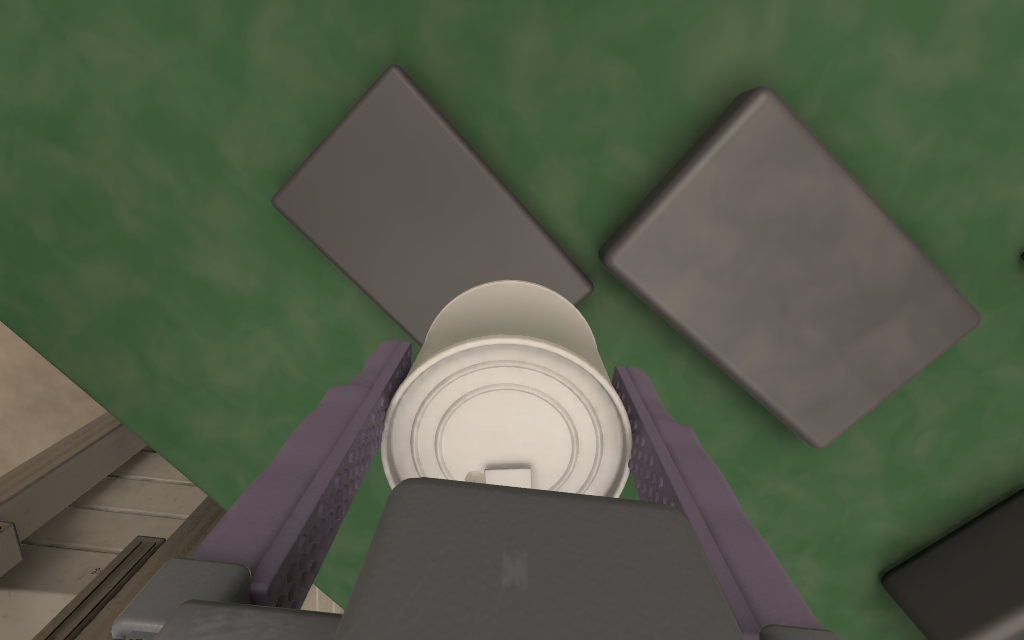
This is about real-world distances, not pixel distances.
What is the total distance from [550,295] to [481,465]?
7.0cm

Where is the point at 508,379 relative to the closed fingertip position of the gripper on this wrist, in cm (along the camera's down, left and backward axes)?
(-0.3, 0.1, 3.6)

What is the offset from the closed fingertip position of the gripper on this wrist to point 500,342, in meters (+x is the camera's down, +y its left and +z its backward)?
(-0.014, 0.003, 0.044)

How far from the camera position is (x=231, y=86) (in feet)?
1.12

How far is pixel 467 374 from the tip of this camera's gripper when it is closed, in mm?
39

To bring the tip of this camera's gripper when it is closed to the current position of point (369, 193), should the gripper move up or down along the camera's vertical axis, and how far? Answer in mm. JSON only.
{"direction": "up", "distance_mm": 113}

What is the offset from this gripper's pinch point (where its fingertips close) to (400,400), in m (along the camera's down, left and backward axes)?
(0.004, 0.032, 0.034)

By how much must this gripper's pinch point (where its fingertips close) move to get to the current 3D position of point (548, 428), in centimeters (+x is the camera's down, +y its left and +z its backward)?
(1.2, -1.1, 3.1)

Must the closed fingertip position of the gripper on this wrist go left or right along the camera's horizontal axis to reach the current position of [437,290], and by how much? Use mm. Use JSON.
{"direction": "left", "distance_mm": 58}

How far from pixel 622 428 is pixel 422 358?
0.204 feet

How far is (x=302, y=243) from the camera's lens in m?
0.38

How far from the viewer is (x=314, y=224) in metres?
0.35

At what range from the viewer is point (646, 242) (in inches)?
13.22

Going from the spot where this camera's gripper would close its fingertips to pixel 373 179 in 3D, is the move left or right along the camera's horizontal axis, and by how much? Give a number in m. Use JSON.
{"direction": "left", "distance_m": 0.101}

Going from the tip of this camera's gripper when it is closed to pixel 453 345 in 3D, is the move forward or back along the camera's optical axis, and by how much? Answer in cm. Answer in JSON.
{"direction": "back", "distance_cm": 4.2}

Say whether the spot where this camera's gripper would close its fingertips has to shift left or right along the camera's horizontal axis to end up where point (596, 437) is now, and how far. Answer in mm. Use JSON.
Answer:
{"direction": "right", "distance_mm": 25}

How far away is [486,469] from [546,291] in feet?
0.24

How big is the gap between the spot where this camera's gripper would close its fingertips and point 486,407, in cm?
3.4

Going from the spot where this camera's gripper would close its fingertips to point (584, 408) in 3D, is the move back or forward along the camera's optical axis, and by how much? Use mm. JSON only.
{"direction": "back", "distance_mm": 33}

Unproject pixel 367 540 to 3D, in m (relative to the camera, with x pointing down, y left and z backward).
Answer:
(0.226, 0.148, -0.476)
